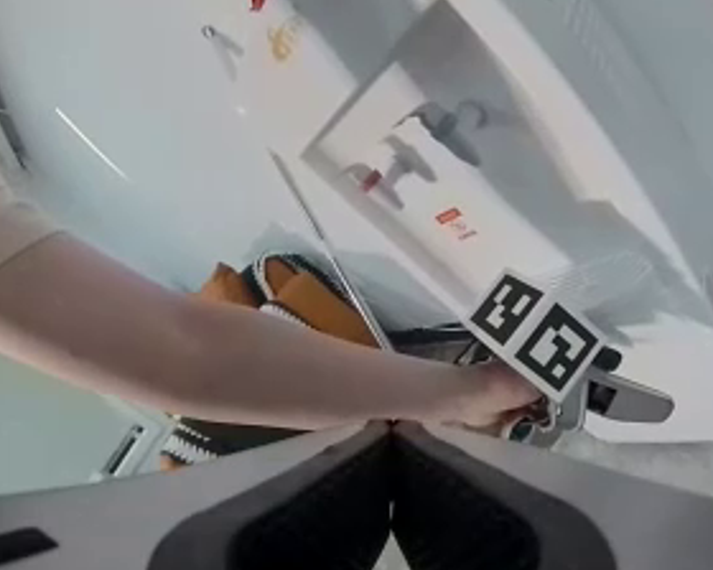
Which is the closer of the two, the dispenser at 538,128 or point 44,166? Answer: The dispenser at 538,128, by the look of it.
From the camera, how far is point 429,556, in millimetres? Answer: Approximately 93 mm.
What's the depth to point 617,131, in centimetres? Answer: Roughly 23.3 cm from the viewpoint.
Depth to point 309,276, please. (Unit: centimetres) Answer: Estimated at 119.2 cm.
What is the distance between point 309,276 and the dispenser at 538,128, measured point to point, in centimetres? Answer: About 97.5 cm.
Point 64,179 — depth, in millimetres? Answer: Roughly 2444 mm from the viewpoint.
